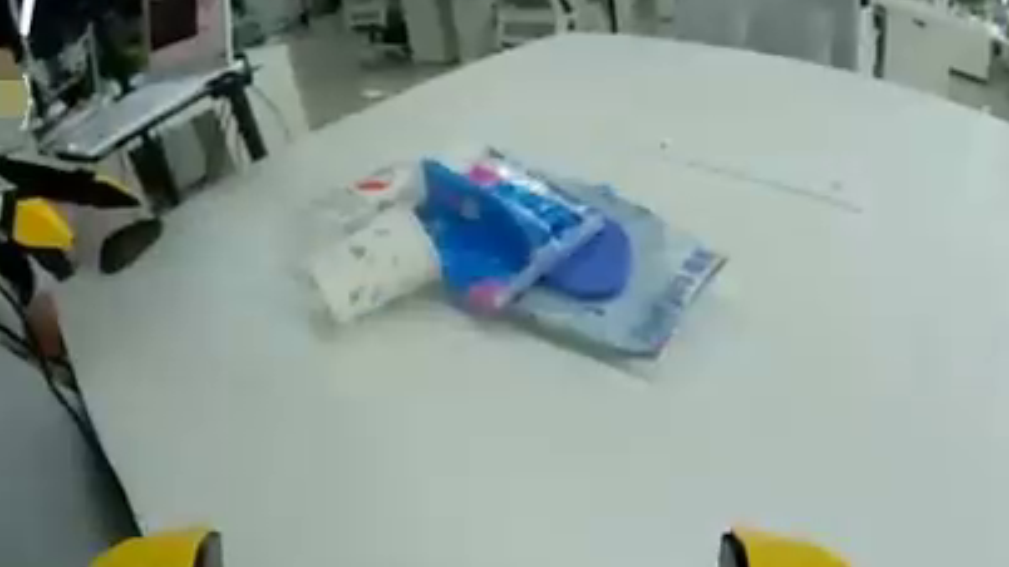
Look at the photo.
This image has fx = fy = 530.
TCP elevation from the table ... 0.11 meters
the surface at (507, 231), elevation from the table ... 0.05 meters
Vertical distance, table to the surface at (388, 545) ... 0.00 meters
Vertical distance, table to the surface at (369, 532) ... 0.00 meters
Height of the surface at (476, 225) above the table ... 0.04 meters
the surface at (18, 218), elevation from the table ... 0.17 meters
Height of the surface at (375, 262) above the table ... 0.05 meters
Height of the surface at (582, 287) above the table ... 0.02 meters
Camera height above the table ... 0.23 meters
